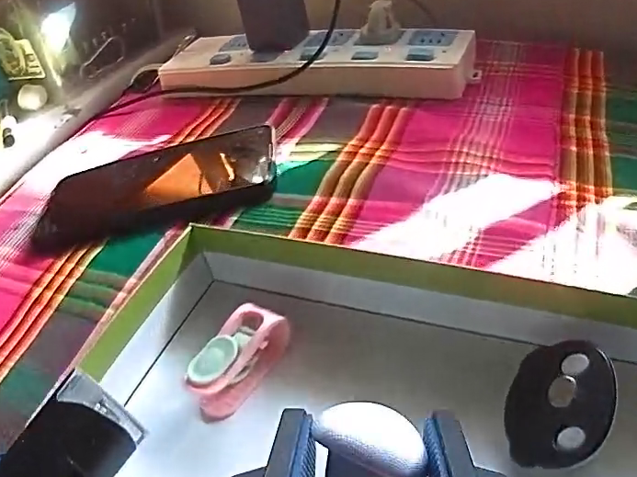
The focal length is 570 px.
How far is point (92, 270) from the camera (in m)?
0.291
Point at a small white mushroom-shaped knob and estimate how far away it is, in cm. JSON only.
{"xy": [374, 449], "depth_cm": 10.6}
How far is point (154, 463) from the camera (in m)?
0.200
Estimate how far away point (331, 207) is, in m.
0.297
